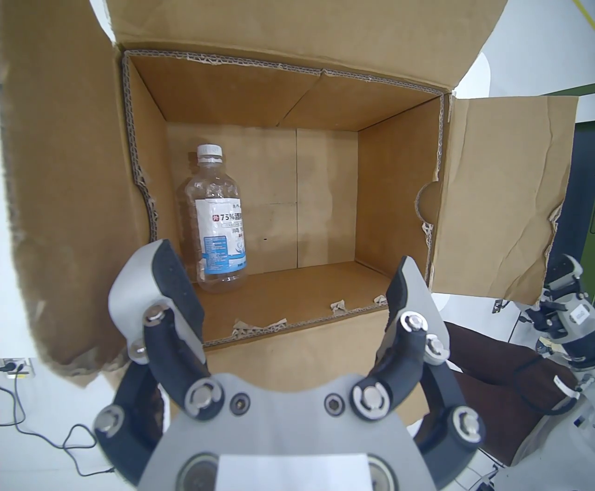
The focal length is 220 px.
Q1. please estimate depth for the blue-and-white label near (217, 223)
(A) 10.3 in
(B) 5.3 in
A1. A

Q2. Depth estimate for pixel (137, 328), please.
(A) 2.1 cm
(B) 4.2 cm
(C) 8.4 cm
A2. C

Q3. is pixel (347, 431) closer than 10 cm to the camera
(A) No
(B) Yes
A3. B

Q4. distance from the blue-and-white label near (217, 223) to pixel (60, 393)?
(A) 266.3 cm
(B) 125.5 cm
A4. B

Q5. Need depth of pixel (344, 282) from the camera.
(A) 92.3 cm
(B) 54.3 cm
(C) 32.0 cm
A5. C

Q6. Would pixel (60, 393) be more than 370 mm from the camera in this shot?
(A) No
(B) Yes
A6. B

